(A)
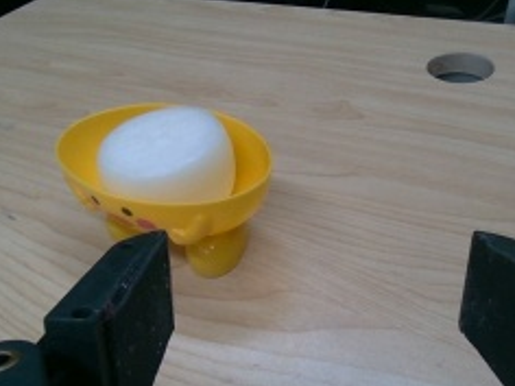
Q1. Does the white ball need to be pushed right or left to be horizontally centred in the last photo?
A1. Right.

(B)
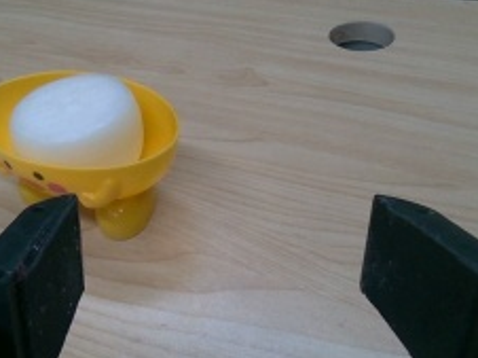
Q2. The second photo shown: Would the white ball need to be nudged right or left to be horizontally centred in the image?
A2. Right.

